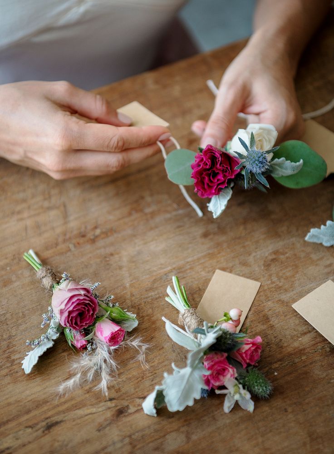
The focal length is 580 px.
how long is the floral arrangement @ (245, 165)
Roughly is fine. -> 12 centimetres
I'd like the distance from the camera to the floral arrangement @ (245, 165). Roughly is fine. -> 44 centimetres
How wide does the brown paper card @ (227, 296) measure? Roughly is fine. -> 5 centimetres
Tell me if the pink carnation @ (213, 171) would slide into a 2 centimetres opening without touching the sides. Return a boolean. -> False
